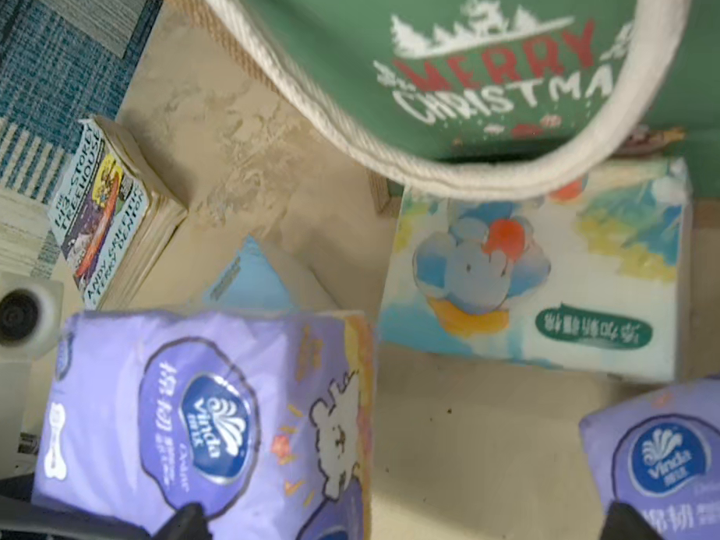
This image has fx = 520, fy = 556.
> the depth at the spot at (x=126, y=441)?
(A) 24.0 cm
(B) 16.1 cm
B
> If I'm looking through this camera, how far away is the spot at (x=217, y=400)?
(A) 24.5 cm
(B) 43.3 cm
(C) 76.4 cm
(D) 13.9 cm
D
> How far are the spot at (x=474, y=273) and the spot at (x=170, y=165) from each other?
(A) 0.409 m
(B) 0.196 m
A
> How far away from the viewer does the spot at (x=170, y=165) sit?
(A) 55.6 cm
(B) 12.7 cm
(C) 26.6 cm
A
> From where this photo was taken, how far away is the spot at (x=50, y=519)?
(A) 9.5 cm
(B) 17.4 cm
B
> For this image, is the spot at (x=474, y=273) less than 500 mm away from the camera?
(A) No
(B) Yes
B
